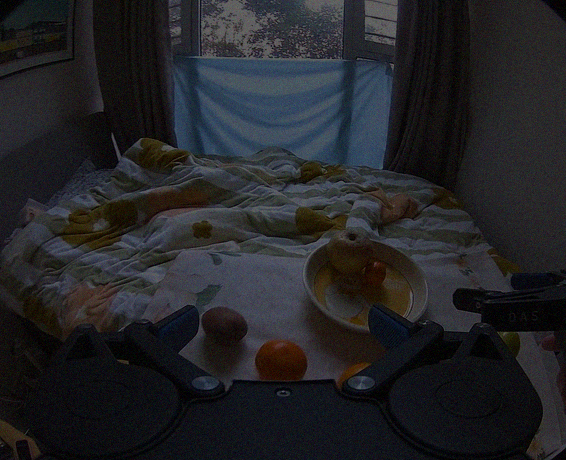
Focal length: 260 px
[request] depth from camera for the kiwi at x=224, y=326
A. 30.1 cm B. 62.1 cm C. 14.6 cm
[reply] A. 30.1 cm
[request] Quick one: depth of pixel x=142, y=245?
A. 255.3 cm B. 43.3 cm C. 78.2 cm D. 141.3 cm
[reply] C. 78.2 cm
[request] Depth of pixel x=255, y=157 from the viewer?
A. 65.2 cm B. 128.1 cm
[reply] B. 128.1 cm
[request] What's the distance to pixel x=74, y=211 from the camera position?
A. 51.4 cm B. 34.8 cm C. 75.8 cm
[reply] C. 75.8 cm
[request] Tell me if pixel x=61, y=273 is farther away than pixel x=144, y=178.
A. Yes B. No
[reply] B. No
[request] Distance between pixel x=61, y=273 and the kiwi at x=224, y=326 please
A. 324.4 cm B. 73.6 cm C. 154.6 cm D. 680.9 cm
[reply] B. 73.6 cm
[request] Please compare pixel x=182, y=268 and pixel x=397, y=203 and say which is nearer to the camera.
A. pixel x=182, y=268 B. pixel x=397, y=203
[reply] A. pixel x=182, y=268
